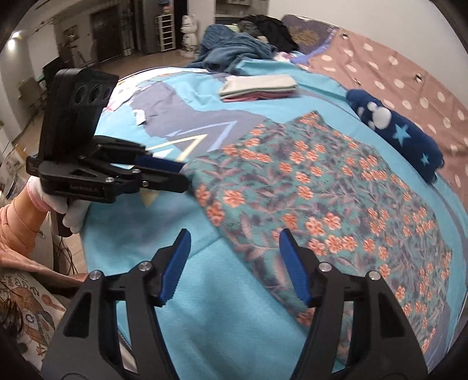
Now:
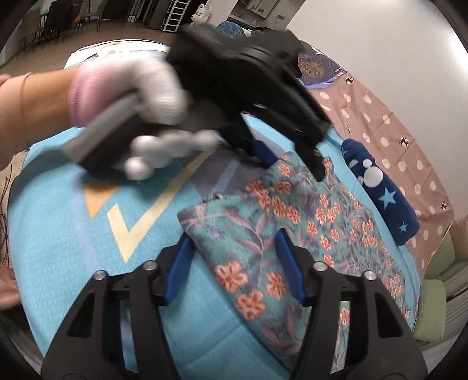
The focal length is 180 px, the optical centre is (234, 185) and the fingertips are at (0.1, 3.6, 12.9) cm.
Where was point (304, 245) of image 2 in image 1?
[274, 179]
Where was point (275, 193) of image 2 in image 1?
[243, 146]
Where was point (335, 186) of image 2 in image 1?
[319, 132]
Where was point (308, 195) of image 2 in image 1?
[280, 144]
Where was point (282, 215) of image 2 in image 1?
[251, 158]
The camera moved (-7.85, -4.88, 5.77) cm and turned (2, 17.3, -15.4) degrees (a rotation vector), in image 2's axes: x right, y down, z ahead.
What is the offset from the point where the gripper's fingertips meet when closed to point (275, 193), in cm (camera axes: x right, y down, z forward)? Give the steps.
Same point in image 1: (243, 146)
Lens distortion: small
Without the rotation = (243, 146) rotated by (-2, -17.3, 15.4) degrees = (198, 148)
Disparity in x = 198 - 275 = -77 px
Pixels from centre = 198 - 234 = -36 px
Depth = (focal length * move right - pixels from centre * move ahead) / disparity = (180 * (-7.85) - (-36) * 5.77) / (-77) = (-1413 - (-207.72)) / (-77) = -1205.28 / (-77) = 15.7 cm
Right of the camera = (x - centre x) * depth / focal length = (275 - 234) * 15.7 / 180 = 3.6 cm
Down from the camera = (y - centre y) * depth / focal length = (193 - 185) * 15.7 / 180 = 0.7 cm
Offset = (right, down, depth) - fingertips = (3.6, 0.7, 15.7) - (0.1, 3.6, 12.9) = (3.5, -2.9, 2.8) cm
Between the fingers? no
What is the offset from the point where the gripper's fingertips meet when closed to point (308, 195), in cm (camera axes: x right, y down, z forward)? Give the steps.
Same point in image 1: (280, 144)
Lens distortion: small
Without the rotation = (280, 144) rotated by (-2, -17.3, 15.4) degrees = (233, 158)
Disparity in x = 233 - 308 = -75 px
Pixels from centre = 233 - 234 = -1 px
Depth = (focal length * move right - pixels from centre * move ahead) / disparity = (180 * (-7.85) - (-1) * 5.77) / (-75) = (-1413 - (-5.77)) / (-75) = -1407.23 / (-75) = 18.8 cm
Right of the camera ≈ 8.2 cm
Down from the camera ≈ 1.1 cm
Offset = (right, down, depth) - fingertips = (8.2, 1.1, 18.8) - (0.1, 3.6, 12.9) = (8.1, -2.5, 5.9) cm
Between the fingers? no
